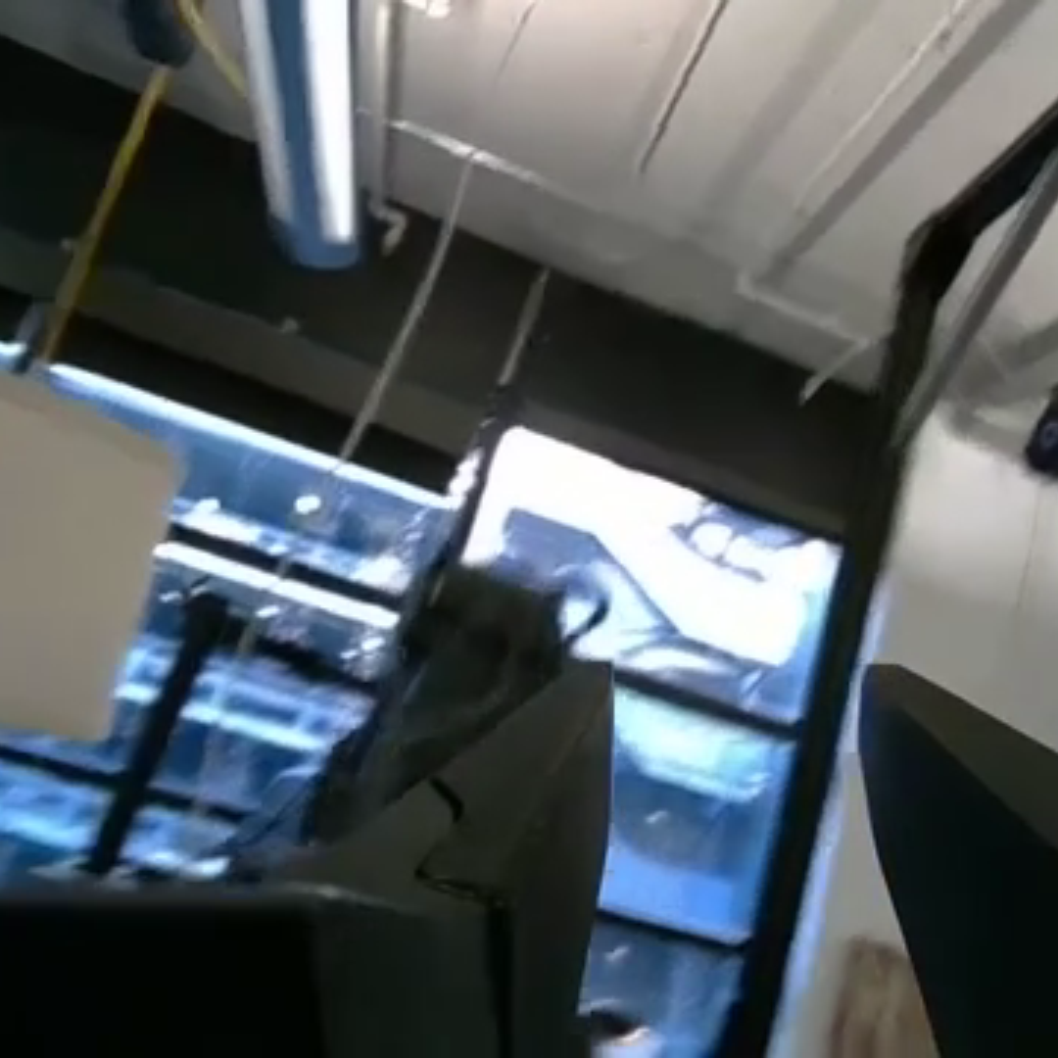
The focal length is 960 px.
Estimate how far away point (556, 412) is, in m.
3.731
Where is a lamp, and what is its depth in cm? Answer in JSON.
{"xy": [315, 60], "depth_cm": 176.2}
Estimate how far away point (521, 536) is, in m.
3.693
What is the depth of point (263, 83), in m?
1.838
